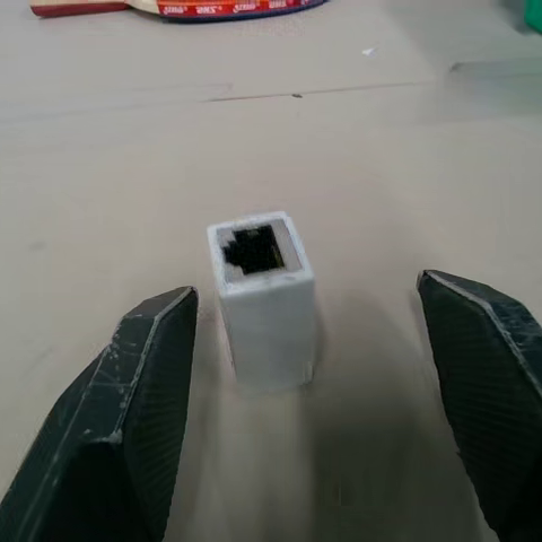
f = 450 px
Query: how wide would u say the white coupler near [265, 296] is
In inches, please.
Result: 0.7 inches.
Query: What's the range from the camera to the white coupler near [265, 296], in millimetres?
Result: 84 millimetres.
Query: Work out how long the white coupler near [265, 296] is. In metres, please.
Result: 0.039 metres.
